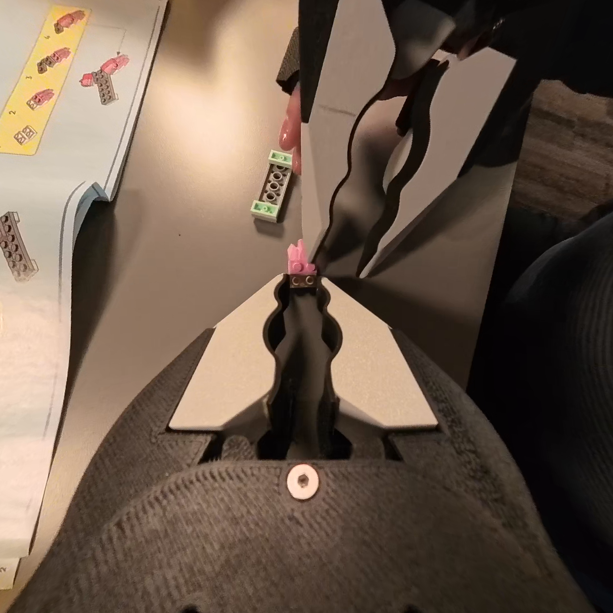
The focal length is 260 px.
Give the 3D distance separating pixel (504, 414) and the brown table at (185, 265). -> 276 millimetres
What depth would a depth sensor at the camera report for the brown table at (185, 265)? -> 152 millimetres
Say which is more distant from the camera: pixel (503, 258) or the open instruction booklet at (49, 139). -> Pixel (503, 258)
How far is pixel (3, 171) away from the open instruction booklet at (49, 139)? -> 33 millimetres
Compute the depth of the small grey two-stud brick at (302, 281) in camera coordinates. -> 149 millimetres
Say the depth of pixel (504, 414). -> 220 millimetres
